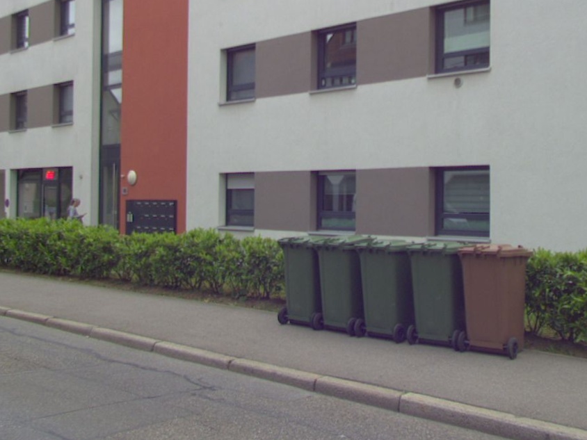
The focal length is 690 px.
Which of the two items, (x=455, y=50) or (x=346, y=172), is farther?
(x=346, y=172)

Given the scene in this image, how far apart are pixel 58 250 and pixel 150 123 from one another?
6.50 metres

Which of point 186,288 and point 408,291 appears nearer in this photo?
point 408,291

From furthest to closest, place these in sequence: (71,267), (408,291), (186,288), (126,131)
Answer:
1. (126,131)
2. (71,267)
3. (186,288)
4. (408,291)

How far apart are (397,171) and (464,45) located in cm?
267

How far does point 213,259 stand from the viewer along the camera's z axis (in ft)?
35.3

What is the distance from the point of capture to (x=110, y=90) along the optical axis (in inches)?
829

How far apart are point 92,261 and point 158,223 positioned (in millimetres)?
6012

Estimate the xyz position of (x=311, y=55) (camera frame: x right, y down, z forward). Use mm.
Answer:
(401, -3531, 15210)

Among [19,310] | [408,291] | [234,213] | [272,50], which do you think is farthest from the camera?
[234,213]

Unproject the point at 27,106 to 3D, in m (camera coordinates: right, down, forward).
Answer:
(-9.14, -3.83, 24.00)

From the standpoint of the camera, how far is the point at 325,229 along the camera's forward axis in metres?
15.5

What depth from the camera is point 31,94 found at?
78.1ft

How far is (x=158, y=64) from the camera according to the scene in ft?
62.3

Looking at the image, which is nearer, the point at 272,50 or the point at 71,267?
the point at 71,267

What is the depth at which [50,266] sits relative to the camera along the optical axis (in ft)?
45.7

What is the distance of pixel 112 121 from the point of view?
2188 cm

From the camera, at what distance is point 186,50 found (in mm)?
18196

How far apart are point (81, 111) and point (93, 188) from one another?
2.40 meters

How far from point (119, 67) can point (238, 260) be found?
1264 centimetres

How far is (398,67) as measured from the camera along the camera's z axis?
44.6 feet

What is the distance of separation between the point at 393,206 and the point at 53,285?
22.1 feet

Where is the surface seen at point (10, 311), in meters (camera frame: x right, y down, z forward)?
(-4.16, 1.29, 10.40)
